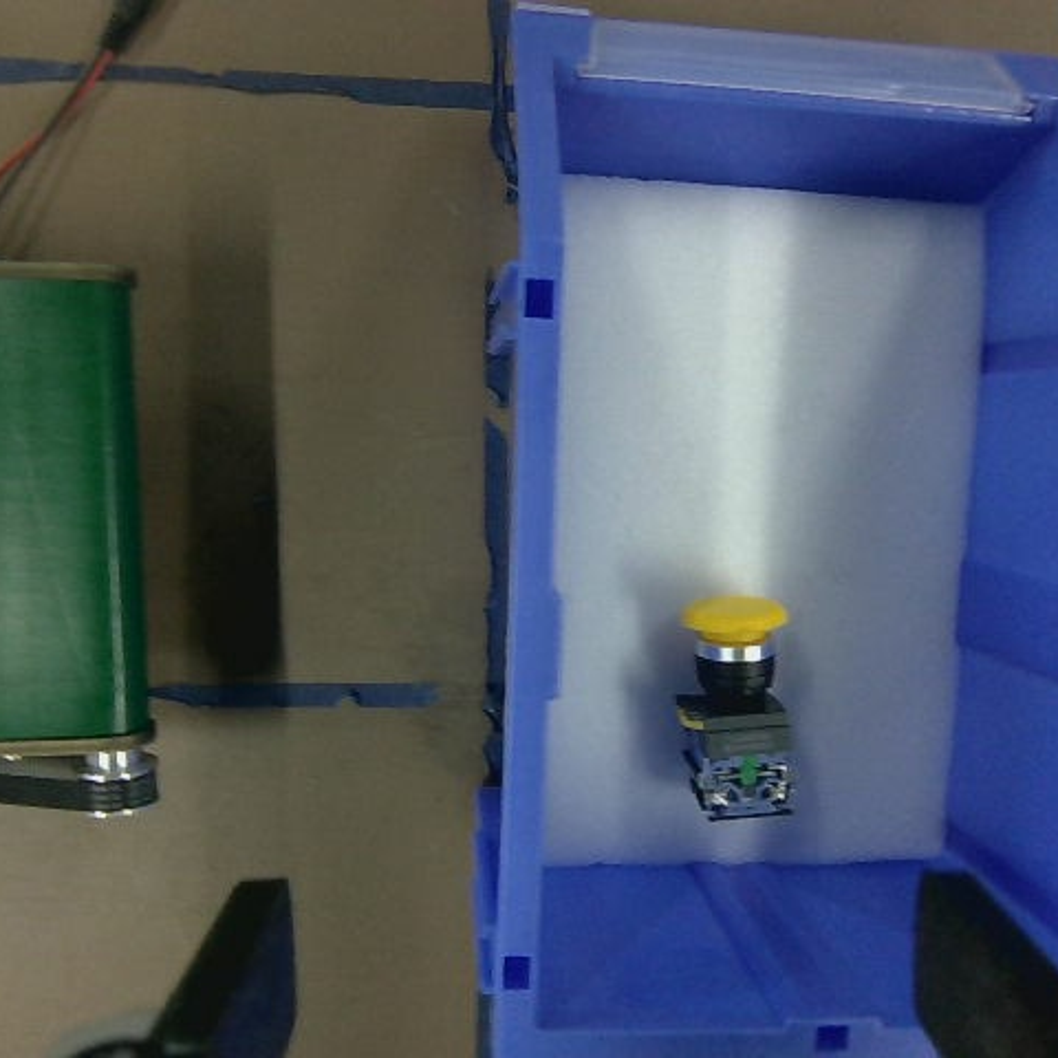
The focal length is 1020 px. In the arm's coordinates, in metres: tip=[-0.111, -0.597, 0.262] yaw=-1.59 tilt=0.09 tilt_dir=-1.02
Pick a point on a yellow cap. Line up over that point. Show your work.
Yellow cap: pixel (726, 618)
Going straight down, the gripper lands at: (533, 721)
Gap right in the image ≈ 0.076 m
Gap up in the image ≈ 0.016 m
Image right, in the arm's axes = (cos(yaw), sin(yaw)) = (cos(-1.59), sin(-1.59)) = (-0.019, -1.000)
Image up, in the arm's axes = (-sin(yaw), cos(yaw)) = (1.000, -0.019)
Move = gap right × image right + gap up × image up = 0.076 × (-0.019, -1.000) + 0.016 × (1.000, -0.019) = (0.015, -0.076) m
Target = tip + move = (-0.111, -0.597) + (0.015, -0.076) = (-0.096, -0.673) m
Length of the move = √(0.015² + (-0.076)²) = 0.077 m
Lined up already (within 0.02 m)? 0.077 ≥ 0.02, so no
